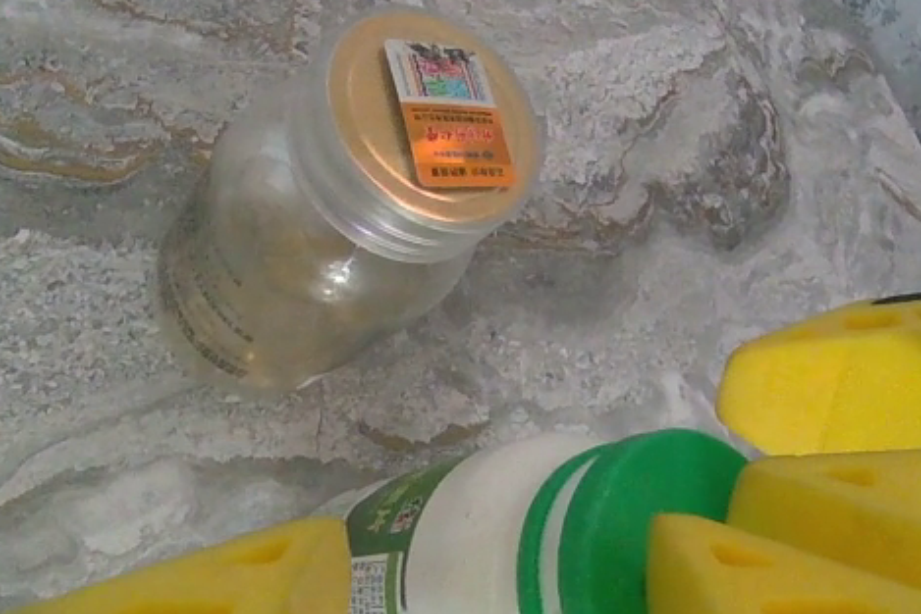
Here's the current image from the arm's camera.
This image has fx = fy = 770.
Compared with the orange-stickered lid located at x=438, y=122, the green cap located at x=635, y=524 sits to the right in the photo.
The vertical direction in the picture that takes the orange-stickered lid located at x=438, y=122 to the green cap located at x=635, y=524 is down.
